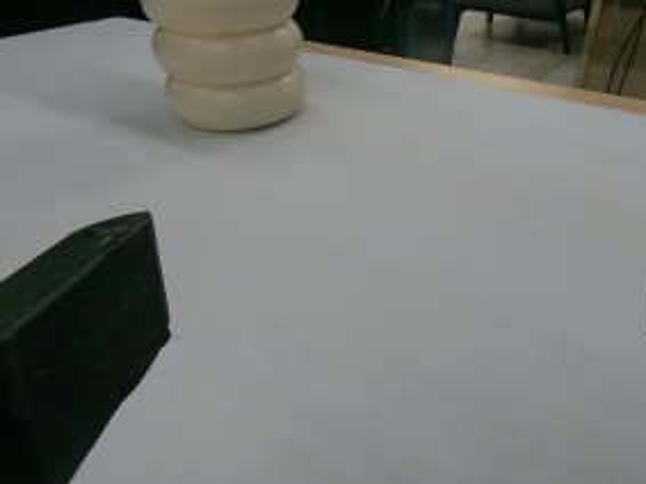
[INFO] distant one of the spot at pixel [375, 97], the spot at pixel [576, 307]: The spot at pixel [375, 97].
[INFO] the spot at pixel [601, 240] camera range: 0.229 metres.
[INFO] which farther the spot at pixel [341, 407] vs the spot at pixel [33, 229]: The spot at pixel [33, 229].
[INFO] the spot at pixel [101, 69] camera range: 0.498 metres.
[INFO] distance from camera to the spot at pixel [599, 19]: 1.298 metres.
